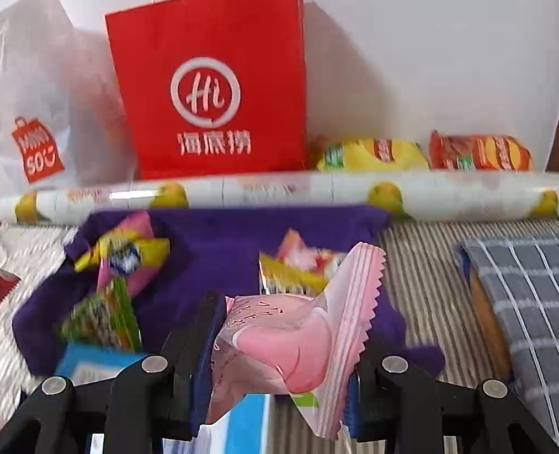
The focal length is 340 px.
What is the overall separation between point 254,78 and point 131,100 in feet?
0.517

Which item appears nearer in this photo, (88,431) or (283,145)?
(88,431)

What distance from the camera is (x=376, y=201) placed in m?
0.365

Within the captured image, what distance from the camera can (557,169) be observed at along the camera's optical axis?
0.464 metres

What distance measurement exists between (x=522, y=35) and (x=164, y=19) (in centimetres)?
51.7

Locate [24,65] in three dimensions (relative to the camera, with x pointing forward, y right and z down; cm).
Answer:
(29.8, -31.9, -19.7)

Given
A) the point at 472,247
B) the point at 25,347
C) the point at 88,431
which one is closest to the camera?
the point at 88,431

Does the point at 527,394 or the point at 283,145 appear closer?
the point at 527,394

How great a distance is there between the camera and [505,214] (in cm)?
36.9

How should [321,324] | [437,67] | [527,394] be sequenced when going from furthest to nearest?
[437,67]
[527,394]
[321,324]

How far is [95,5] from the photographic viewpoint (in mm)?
386

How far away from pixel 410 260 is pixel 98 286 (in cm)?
31.9

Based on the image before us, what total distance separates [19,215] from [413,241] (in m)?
0.555

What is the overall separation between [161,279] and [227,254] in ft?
0.254

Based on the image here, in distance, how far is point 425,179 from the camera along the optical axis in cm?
36.6

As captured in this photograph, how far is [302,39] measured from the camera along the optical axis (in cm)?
32.4

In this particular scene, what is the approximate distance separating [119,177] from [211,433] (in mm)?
388

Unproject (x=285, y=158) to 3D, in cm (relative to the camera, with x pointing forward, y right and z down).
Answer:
(40.6, 0.7, -8.3)

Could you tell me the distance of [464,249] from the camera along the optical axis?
12.30 inches

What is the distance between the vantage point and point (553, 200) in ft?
1.146

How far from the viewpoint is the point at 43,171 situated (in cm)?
40.0

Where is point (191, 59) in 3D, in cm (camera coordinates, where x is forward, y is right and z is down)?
(33.5, -9.7, -18.5)

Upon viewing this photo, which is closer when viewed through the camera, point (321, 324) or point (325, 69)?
point (321, 324)
